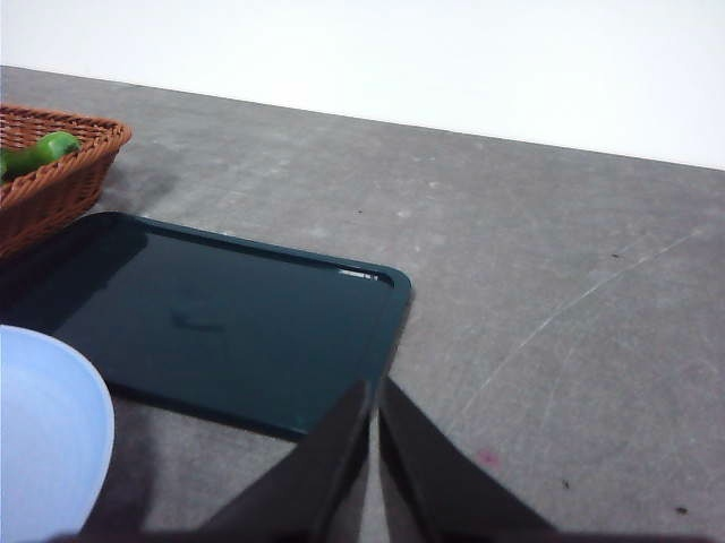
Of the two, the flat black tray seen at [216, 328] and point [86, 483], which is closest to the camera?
Point [86, 483].
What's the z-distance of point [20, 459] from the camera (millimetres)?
234 millimetres.
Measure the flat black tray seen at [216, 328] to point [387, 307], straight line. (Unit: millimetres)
It comes to 112 millimetres.
